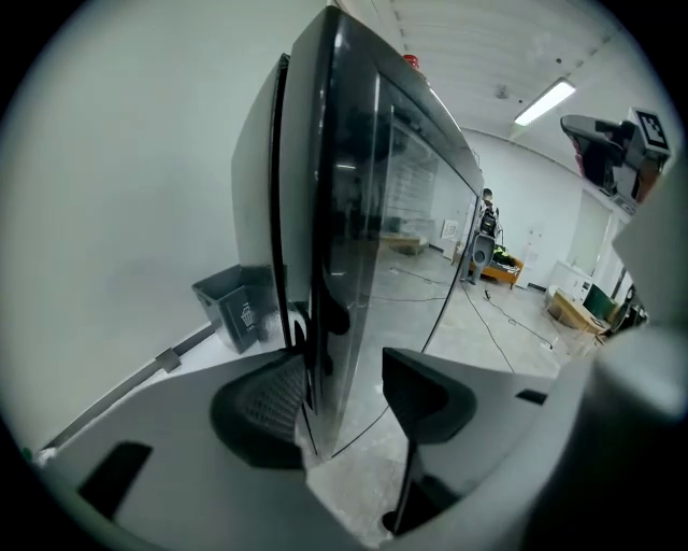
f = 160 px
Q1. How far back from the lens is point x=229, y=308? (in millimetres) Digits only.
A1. 449

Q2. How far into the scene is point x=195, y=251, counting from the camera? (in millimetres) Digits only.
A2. 432

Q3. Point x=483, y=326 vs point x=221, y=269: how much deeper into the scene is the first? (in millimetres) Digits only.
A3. 788

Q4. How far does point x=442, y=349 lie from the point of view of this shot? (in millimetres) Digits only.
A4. 1088

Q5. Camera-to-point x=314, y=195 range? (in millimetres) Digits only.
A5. 60

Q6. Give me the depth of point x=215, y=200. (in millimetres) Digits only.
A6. 444

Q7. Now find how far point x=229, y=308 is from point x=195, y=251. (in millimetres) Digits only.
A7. 233

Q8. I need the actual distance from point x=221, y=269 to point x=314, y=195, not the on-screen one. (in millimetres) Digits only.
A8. 688

